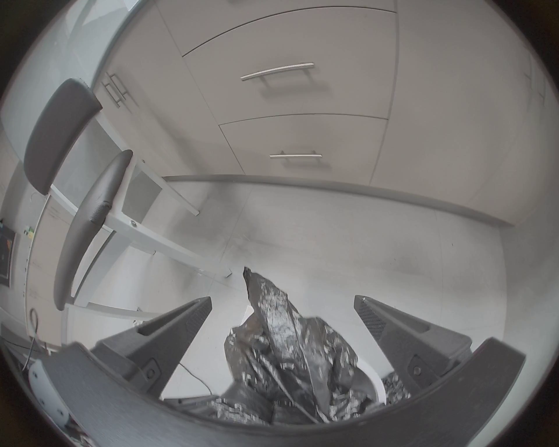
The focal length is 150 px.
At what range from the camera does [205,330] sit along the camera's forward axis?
0.429 meters

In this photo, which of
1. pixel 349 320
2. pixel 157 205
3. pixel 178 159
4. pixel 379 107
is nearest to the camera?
pixel 379 107

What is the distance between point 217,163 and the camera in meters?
0.561

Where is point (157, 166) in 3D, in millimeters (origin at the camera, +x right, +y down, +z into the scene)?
(-708, -333, 698)

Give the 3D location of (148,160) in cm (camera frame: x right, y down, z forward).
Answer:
(-75.6, -36.6, 66.1)

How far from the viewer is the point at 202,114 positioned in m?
0.362

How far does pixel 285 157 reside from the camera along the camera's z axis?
0.414 meters

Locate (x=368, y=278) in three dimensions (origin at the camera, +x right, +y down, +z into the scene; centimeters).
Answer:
(27.3, 16.9, 40.7)

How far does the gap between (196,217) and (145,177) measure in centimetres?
58.1

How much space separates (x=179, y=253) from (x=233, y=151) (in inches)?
14.46

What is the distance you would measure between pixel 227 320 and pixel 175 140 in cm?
70.2

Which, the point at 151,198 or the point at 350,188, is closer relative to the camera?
the point at 350,188

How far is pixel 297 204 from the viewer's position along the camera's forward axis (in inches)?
23.42

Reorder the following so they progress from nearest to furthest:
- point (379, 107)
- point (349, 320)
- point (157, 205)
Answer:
point (379, 107), point (349, 320), point (157, 205)

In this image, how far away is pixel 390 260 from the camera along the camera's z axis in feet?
1.351

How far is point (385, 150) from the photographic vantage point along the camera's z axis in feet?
1.011

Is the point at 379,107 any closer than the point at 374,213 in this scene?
Yes

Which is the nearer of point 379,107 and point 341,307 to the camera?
point 379,107

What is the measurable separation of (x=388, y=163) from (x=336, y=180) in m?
0.168

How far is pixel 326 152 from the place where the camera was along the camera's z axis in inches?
15.04

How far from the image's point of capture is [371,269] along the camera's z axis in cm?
41.7

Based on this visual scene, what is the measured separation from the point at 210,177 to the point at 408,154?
878 millimetres

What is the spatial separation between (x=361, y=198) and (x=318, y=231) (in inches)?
8.80
